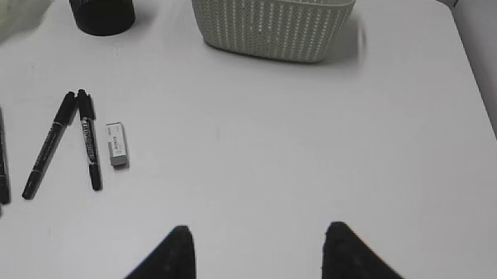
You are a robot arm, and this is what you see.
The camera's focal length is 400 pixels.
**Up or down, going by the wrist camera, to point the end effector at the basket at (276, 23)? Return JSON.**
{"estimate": "up"}

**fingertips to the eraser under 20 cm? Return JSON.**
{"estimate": false}

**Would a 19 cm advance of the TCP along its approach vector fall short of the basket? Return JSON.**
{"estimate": true}

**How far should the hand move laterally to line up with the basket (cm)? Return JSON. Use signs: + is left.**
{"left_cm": -2.5}

